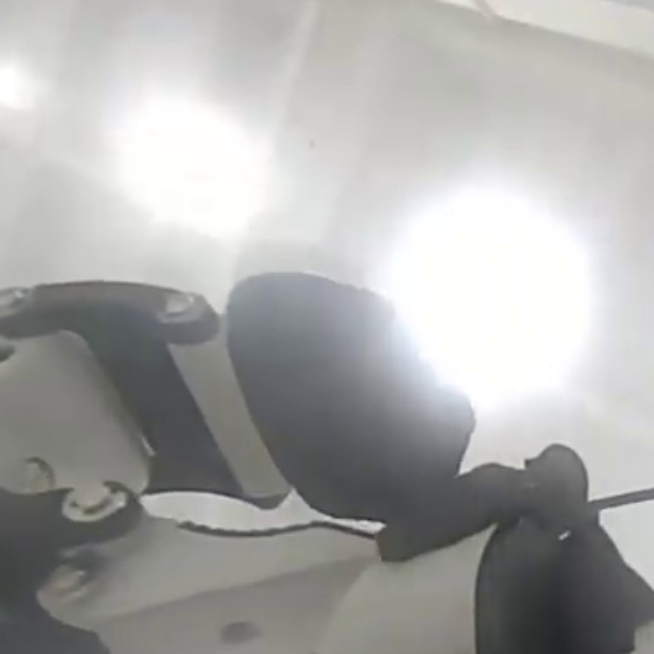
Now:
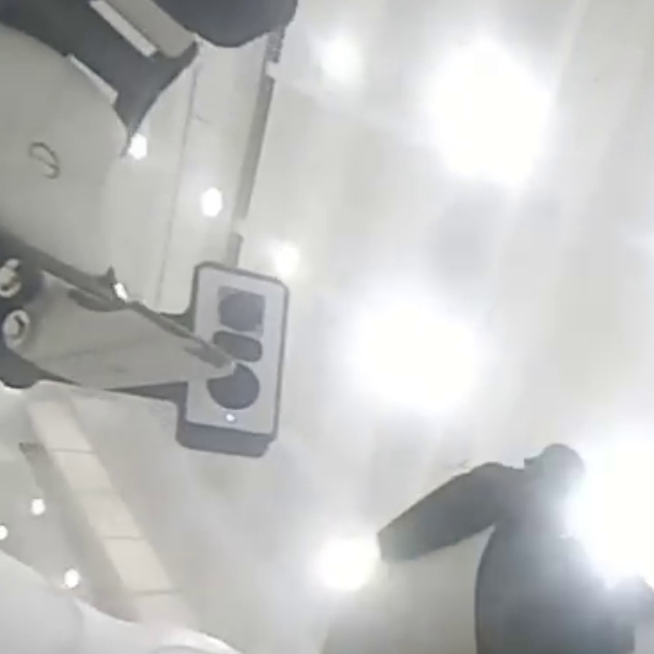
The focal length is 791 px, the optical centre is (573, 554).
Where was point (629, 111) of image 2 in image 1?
[350, 177]
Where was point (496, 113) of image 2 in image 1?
[204, 165]
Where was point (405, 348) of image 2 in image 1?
hidden
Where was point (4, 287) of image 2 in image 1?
moved
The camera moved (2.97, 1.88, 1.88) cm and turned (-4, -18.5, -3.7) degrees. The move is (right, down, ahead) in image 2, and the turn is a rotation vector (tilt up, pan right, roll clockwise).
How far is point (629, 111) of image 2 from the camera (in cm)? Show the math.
In image 1: (350, 177)
Lens distortion: small
Corrected for the turn = (350, 177) rotated by (4, 18.5, 3.7) degrees = (634, 115)
Disparity in x = 634 - 629 = 5 px, too small to triangulate
Depth by eye ≈ 471.7 cm
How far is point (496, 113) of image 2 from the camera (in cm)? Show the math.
In image 1: (204, 165)
Lens distortion: small
Corrected for the turn = (204, 165) rotated by (4, 18.5, 3.7) degrees = (500, 117)
Disparity in x = 500 - 496 = 4 px, too small to triangulate
Depth by eye ≈ 511.2 cm
